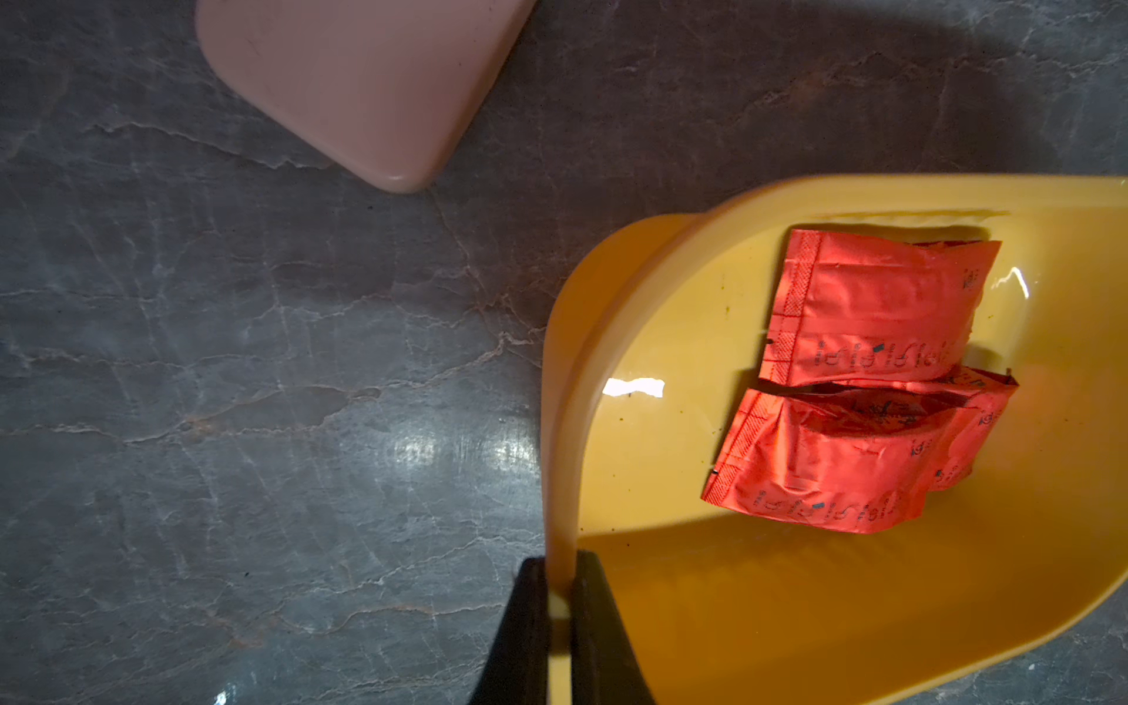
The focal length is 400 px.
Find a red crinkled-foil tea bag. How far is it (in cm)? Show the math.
Pixel: (875, 304)
Edges: (875, 378), (884, 239)
Span in pixels = √((884 − 875)² + (378 − 239)²) = 139 px
Physical span ≈ 4.8 cm
Depth = focal length × physical span / span in pixels = 400 × 4.8 / 139 = 13.8 cm
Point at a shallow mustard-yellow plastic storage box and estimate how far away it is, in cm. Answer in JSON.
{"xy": [765, 610], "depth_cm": 15.8}
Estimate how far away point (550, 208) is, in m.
0.15
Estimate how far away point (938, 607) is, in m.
0.16
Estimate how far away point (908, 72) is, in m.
0.16
